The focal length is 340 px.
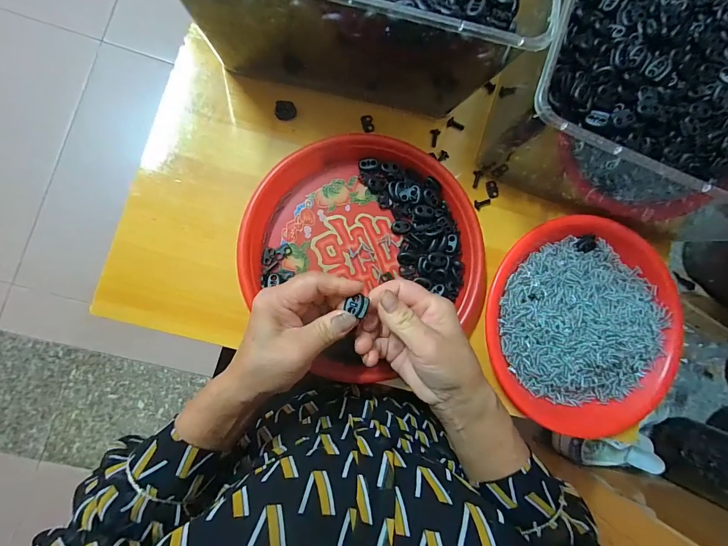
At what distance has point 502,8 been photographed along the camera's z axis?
285 mm

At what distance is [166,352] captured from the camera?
0.962m

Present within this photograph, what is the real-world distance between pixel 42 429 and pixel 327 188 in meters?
0.899

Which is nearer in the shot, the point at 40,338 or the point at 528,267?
the point at 528,267

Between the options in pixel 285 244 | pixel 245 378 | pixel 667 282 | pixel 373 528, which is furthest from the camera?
pixel 667 282

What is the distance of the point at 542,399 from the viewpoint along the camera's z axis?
37.6 cm

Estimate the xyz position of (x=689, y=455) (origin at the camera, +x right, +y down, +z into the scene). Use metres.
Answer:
(0.797, 0.445, 0.845)

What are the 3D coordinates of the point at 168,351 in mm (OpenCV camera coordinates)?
(-547, 220, 965)

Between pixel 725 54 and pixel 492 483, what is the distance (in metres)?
0.483

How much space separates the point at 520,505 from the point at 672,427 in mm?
904

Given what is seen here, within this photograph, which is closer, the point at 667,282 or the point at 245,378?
the point at 245,378

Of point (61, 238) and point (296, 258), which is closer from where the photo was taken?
point (296, 258)

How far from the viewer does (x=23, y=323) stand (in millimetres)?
789

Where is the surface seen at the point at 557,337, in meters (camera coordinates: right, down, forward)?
(0.199, 0.066, 0.355)

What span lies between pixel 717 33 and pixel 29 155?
67.54 inches

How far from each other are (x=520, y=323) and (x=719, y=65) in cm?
33.1

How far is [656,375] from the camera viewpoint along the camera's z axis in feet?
1.275

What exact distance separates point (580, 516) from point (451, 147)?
395 millimetres

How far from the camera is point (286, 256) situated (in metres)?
0.349

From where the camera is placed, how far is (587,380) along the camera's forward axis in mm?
368

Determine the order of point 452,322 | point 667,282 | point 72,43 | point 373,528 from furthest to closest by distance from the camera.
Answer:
point 72,43 → point 667,282 → point 452,322 → point 373,528

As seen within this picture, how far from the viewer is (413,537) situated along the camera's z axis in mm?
205

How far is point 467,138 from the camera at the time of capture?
1.371 feet
